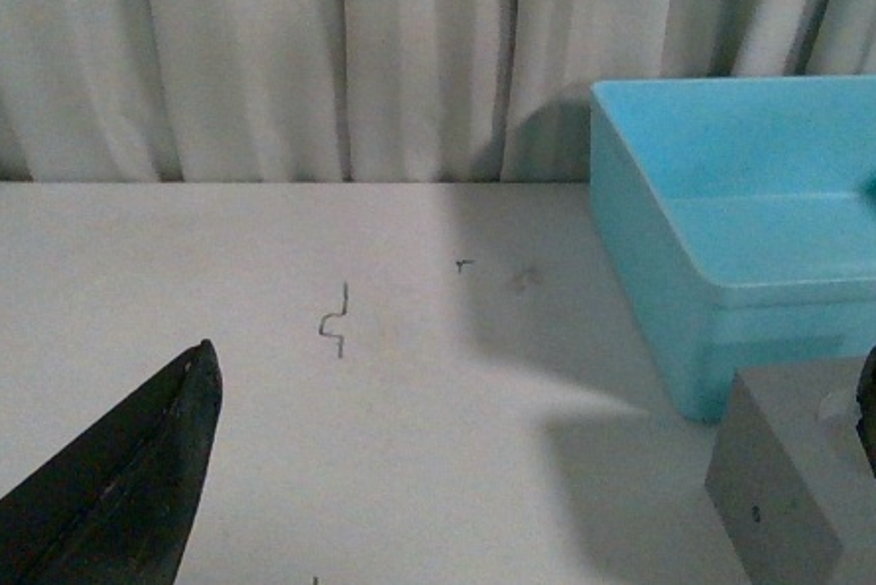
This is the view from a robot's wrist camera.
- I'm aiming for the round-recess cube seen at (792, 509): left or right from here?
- The round-recess cube seen at (792, 509)? right.
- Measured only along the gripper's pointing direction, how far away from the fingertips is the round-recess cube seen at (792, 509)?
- 0.129 m more.
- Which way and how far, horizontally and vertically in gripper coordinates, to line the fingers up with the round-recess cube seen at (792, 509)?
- The gripper should go 0.128 m right and 0.198 m down.
